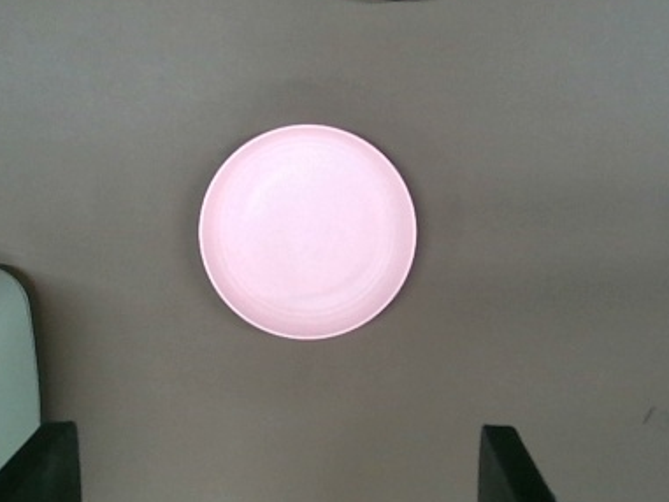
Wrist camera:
The breadth of the pink plate is about 7.9 inches.
